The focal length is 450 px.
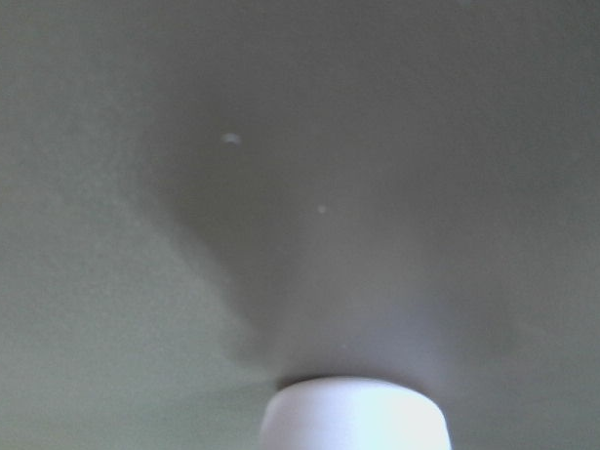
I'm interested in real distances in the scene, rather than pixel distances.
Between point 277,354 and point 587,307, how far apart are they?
80mm

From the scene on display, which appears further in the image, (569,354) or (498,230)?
(569,354)

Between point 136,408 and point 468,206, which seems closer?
point 468,206

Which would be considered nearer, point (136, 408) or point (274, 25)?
point (274, 25)

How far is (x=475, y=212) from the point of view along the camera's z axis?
7.6 centimetres

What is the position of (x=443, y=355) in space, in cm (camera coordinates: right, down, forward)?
(3.9, 3.5, 12.3)

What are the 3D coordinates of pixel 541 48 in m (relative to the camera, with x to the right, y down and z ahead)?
(0.028, -0.021, 0.053)

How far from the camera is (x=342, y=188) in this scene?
7.5cm

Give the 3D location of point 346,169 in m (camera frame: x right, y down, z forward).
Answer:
(0.007, -0.009, 0.071)

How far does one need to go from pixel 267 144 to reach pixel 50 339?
11.2 centimetres

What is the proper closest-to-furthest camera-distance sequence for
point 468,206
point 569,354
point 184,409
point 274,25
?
point 274,25
point 468,206
point 569,354
point 184,409

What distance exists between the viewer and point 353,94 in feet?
0.20

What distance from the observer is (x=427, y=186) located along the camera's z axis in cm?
7.3

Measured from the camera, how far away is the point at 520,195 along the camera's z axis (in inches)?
2.85

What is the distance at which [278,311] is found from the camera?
11.1 centimetres

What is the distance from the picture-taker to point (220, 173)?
75 millimetres

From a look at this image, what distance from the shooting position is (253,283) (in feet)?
0.33

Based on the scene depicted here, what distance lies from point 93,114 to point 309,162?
33mm

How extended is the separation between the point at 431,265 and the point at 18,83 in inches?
3.00

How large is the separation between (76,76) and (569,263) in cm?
8.9

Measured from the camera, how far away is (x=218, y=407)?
0.595 ft

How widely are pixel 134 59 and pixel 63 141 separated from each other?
0.87 inches

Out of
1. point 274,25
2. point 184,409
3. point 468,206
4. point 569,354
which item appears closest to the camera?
point 274,25
